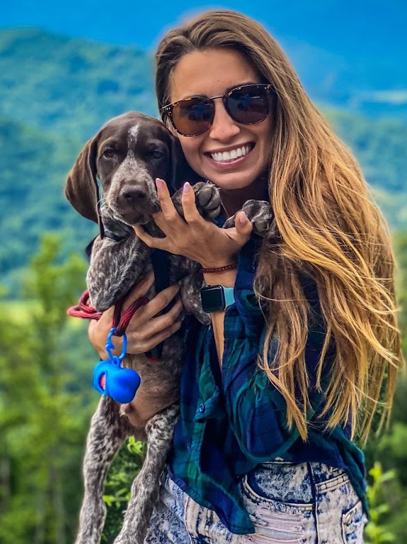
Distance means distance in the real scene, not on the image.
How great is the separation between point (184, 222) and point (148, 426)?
0.61 metres

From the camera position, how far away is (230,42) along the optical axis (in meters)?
2.43

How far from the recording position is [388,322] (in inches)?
90.1

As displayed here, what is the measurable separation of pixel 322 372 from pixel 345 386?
61 mm

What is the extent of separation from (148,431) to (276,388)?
0.58 metres

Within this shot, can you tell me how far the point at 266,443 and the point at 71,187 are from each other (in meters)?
1.16

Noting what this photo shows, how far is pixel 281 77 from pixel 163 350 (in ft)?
2.53

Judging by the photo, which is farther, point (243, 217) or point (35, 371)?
point (35, 371)

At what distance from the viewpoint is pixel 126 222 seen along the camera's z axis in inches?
98.7

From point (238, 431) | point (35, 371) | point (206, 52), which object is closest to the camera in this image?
point (238, 431)

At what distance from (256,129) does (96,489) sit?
1.10 meters

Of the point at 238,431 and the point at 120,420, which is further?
the point at 120,420

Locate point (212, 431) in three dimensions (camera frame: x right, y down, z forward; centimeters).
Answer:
(2, 37, 220)

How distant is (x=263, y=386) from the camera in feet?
6.73

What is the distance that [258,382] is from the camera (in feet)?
6.75

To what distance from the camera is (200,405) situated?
2176 mm

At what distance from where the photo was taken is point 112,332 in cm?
249

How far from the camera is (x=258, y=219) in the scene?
90.8 inches

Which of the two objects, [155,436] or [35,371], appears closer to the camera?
[155,436]

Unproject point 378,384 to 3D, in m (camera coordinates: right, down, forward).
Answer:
(0.44, 0.28, 2.37)

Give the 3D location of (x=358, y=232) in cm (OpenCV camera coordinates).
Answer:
(38, -10, 232)

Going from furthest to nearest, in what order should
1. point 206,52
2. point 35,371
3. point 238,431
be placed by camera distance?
1. point 35,371
2. point 206,52
3. point 238,431

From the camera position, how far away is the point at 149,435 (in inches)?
98.2
